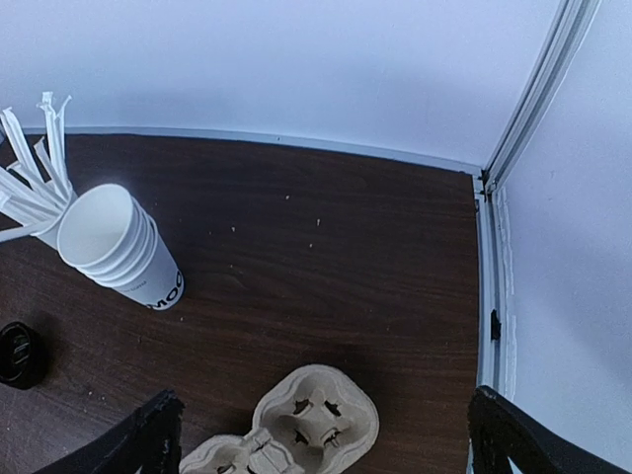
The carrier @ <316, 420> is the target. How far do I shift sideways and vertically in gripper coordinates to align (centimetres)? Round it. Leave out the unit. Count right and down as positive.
(-1, 21)
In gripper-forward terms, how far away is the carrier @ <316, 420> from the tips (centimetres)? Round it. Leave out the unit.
15
